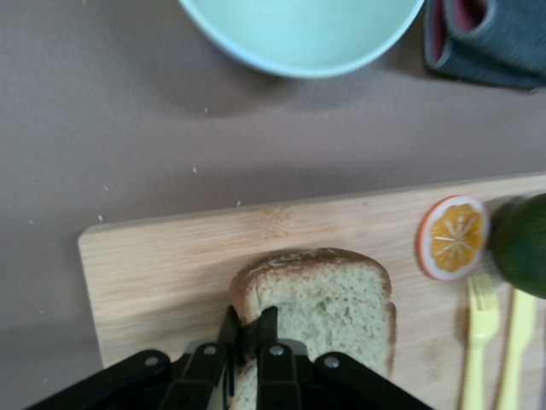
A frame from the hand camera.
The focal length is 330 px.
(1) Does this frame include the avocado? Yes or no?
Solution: Yes
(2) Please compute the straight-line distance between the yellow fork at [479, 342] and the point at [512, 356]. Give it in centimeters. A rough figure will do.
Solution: About 4 centimeters.
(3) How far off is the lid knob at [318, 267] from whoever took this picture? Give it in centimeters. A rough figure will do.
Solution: I don't see the lid knob anywhere in the frame.
